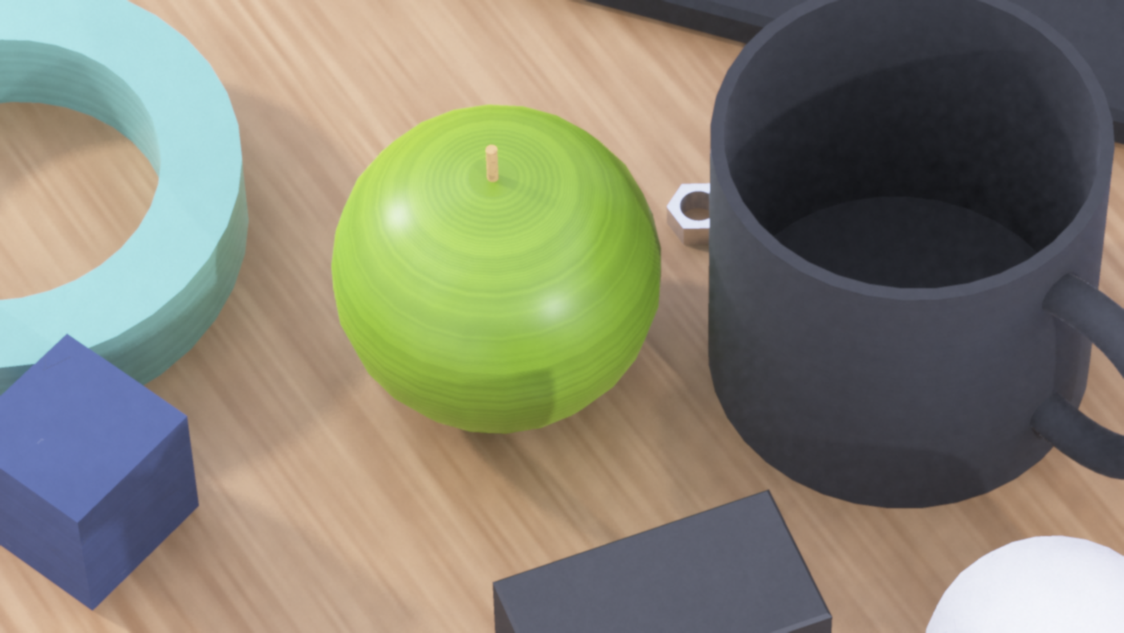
Is the nut at (685, 203) less than 60 centimetres away from where the picture was taken? -> no
Is the block at (90, 471) less than 200 centimetres away from where the picture was taken? -> yes
Is the surface at (900, 161) less than 290 centimetres away from where the picture was taken? -> yes
Is the surface at (1068, 362) less than 60 centimetres away from where the picture was taken? -> no
